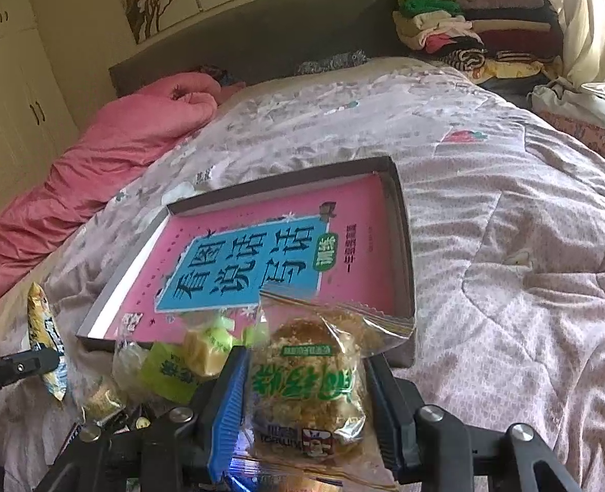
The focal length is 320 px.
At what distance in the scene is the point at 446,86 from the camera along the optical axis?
718 millimetres

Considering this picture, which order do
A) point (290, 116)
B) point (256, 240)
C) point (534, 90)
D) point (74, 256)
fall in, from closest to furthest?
1. point (256, 240)
2. point (74, 256)
3. point (290, 116)
4. point (534, 90)

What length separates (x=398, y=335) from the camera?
4.48 inches

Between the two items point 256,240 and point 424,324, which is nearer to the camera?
point 424,324

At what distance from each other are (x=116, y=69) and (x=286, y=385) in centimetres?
278.9

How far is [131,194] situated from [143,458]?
0.734m

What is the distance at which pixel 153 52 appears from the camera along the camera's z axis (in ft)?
6.090

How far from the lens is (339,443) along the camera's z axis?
0.080 metres

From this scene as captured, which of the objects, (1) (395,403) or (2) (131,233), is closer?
(1) (395,403)

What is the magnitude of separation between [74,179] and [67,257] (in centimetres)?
29.9

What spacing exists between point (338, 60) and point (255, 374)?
72.02 inches

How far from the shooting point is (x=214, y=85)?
1366 mm

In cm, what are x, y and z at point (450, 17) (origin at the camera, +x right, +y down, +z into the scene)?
(74.9, -120.9, 119.2)

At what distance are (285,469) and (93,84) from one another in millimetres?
3089

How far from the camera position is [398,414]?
2.84 inches

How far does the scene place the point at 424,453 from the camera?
2.36 inches

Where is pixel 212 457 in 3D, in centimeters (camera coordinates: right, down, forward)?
(-2.2, 4.9, 6.0)

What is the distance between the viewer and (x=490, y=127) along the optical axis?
423 mm

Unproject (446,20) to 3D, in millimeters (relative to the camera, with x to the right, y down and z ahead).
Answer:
(729, -1187, 1197)

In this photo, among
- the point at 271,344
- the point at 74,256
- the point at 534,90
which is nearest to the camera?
the point at 271,344

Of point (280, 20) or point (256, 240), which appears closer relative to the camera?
point (256, 240)

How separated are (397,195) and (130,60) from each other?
257.6 centimetres

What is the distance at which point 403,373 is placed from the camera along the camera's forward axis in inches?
6.49
